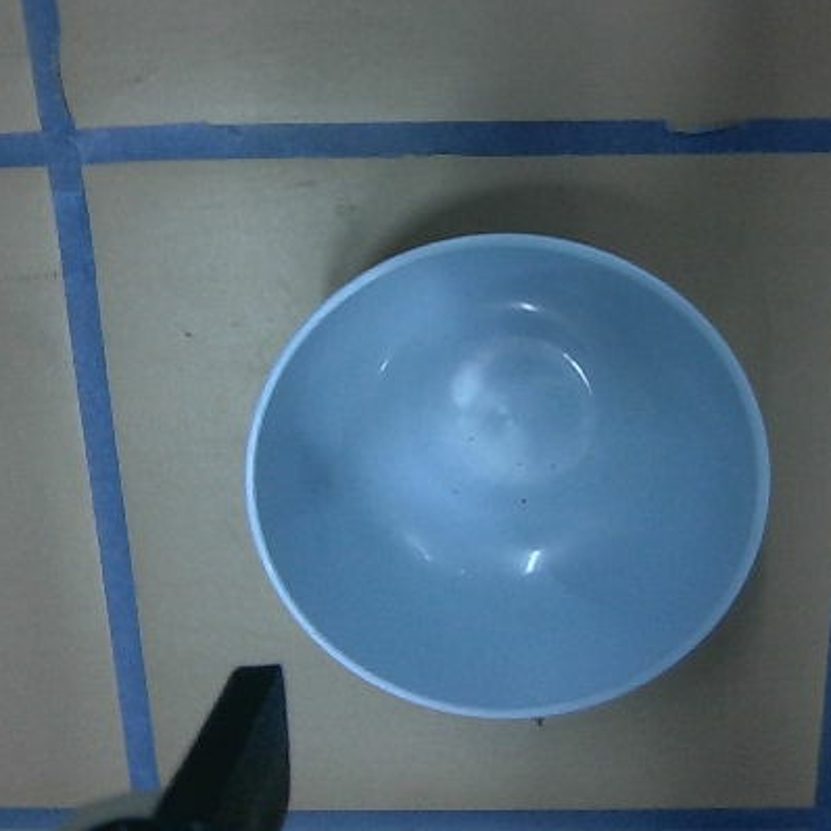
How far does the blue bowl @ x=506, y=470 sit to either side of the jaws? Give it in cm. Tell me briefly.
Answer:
Looks like 1.2 cm left.
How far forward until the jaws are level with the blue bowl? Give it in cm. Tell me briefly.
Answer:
About 14.7 cm along the axis.
